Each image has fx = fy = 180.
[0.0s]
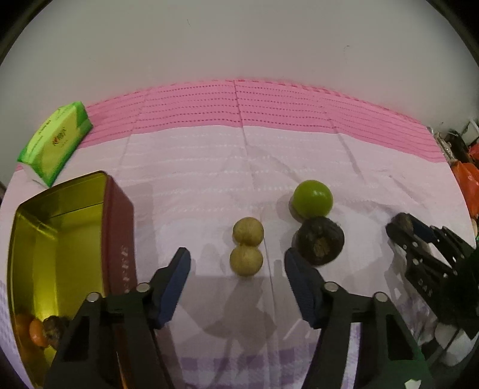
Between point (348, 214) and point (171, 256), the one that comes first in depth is point (171, 256).
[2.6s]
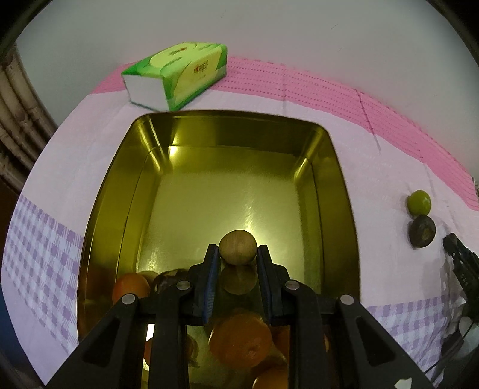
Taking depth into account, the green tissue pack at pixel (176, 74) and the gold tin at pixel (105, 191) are 153 millimetres apart.
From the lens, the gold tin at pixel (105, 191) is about 107 millimetres away.
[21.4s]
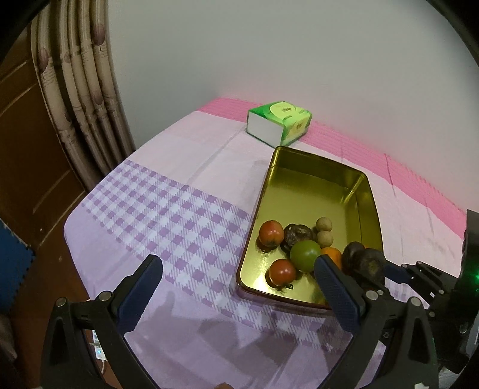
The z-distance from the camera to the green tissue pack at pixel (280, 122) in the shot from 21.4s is 323 millimetres.
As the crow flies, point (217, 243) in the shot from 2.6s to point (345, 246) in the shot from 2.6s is 95 millimetres.
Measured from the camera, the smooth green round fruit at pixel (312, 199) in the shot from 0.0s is 141 millimetres away.
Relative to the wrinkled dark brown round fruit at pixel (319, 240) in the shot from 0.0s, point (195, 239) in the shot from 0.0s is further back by 21 millimetres.
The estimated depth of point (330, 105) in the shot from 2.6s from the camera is 236 millimetres.
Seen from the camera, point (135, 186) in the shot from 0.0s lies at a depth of 173 millimetres.
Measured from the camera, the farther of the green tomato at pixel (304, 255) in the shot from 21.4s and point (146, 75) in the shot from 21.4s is point (146, 75) in the shot from 21.4s.
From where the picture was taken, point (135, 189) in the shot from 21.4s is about 278 millimetres away.
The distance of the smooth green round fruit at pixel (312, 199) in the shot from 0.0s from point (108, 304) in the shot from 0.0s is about 154 millimetres.
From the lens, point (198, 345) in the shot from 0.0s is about 106 millimetres away.
